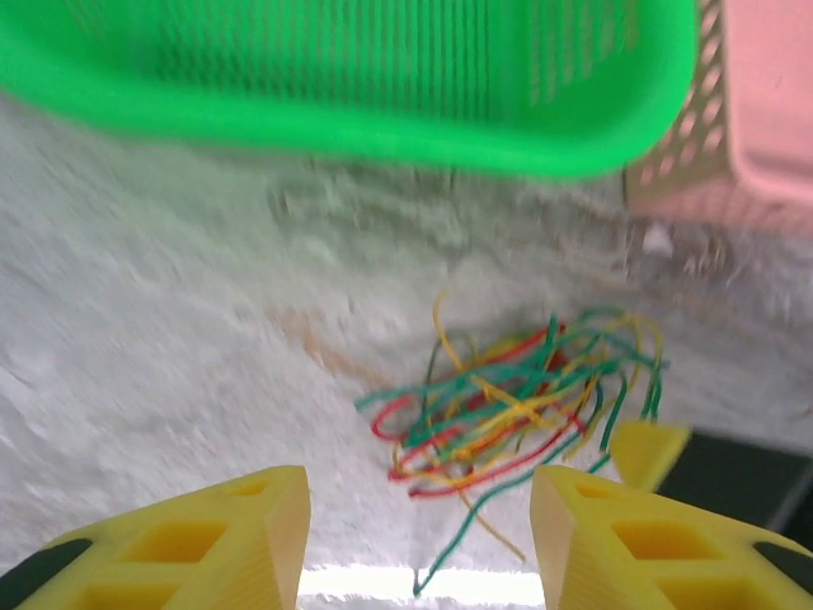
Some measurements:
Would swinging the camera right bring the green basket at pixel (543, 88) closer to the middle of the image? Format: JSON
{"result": "yes"}
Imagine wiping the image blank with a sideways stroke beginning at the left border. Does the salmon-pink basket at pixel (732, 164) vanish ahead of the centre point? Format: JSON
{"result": "no"}
